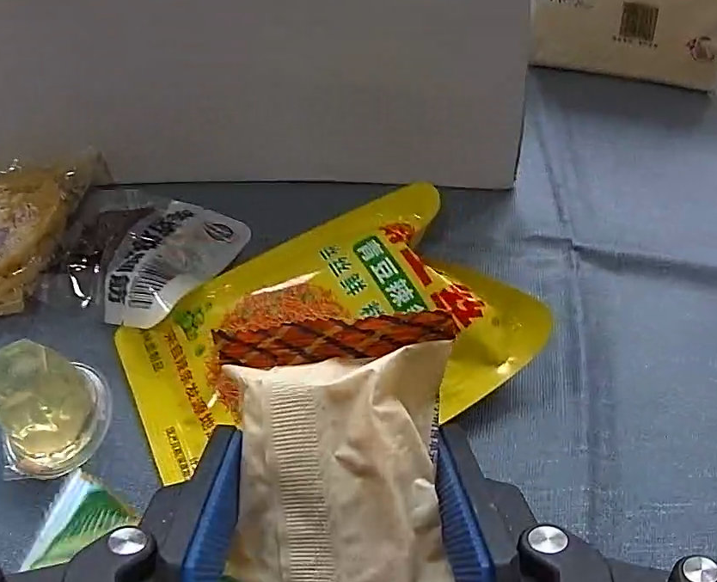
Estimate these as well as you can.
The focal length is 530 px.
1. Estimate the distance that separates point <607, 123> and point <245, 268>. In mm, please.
204 millimeters.
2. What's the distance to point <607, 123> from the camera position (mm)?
251 millimeters.
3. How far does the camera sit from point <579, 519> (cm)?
12.9 centimeters.
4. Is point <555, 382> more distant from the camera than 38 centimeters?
No.
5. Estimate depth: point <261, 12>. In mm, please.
171 millimeters.
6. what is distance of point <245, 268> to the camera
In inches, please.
7.0 inches.
